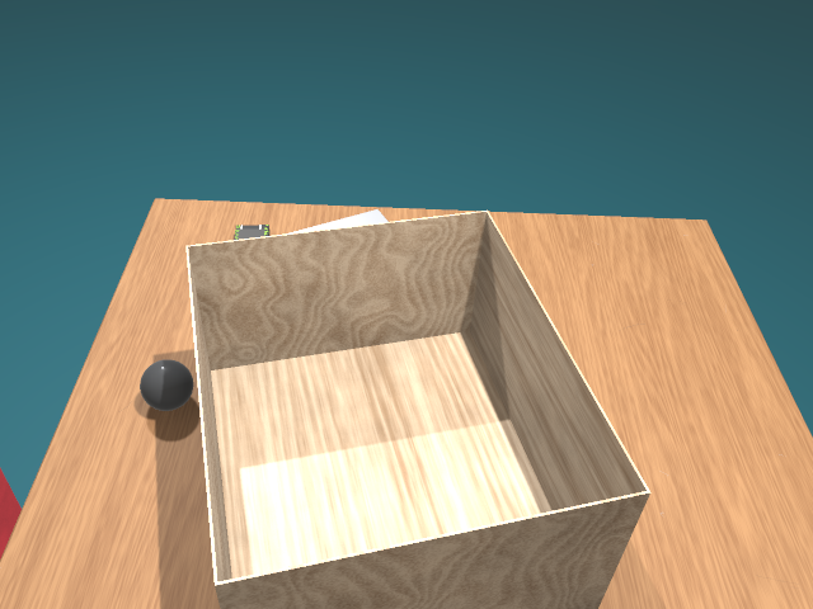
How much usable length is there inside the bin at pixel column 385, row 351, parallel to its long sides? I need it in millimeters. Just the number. 281
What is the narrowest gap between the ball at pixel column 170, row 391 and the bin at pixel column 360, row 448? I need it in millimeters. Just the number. 12
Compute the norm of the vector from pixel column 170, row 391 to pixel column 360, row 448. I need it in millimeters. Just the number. 160
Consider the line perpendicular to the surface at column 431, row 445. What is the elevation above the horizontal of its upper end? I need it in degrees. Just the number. 90
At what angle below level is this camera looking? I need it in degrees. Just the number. 42
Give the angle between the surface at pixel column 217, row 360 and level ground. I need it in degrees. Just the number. 90
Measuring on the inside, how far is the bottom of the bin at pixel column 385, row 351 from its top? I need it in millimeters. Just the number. 139
